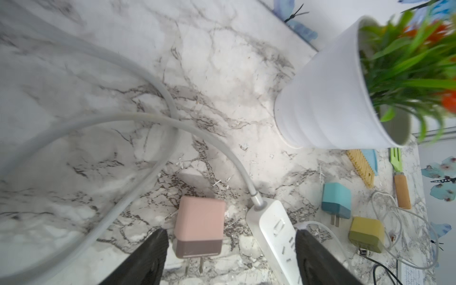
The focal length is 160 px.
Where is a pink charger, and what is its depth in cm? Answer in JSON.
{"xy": [199, 224], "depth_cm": 14.2}
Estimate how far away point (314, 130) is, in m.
0.182
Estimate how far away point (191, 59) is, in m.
0.190
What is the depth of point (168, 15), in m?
0.184
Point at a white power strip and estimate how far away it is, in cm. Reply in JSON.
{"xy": [273, 234], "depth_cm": 18.0}
